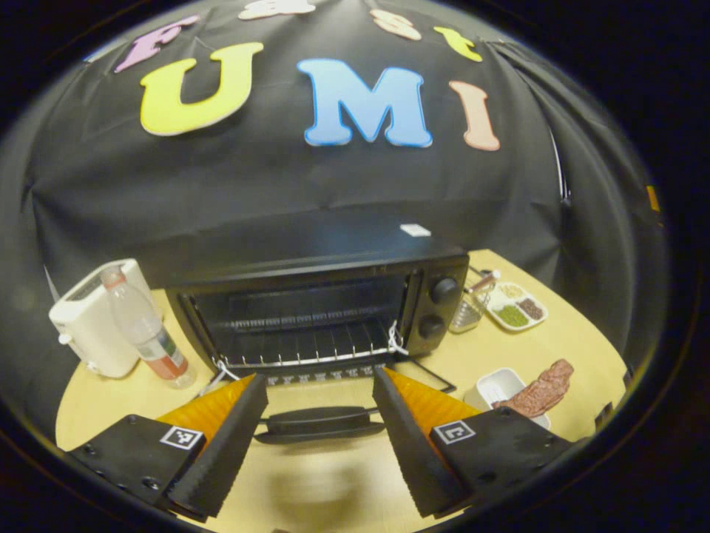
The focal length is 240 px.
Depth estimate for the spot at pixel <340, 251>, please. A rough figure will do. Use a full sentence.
The spot at pixel <340, 251> has a depth from the camera of 26 centimeters.
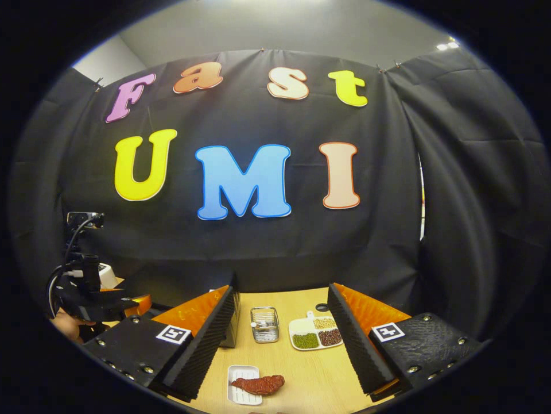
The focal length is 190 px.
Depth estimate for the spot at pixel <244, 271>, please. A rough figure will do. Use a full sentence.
The spot at pixel <244, 271> has a depth from the camera of 64 centimeters.
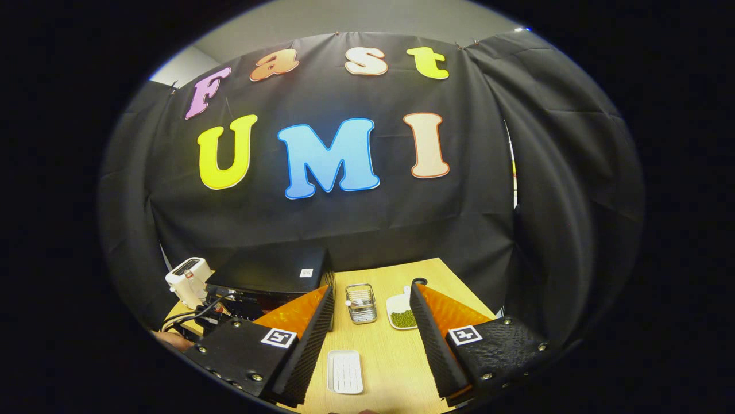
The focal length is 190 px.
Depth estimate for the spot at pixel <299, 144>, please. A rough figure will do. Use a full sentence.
The spot at pixel <299, 144> has a depth from the camera of 56 centimeters.
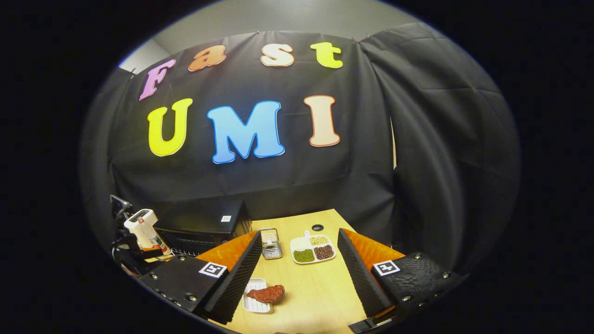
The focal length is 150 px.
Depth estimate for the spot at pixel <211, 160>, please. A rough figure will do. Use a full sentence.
The spot at pixel <211, 160> has a depth from the camera of 59 centimeters.
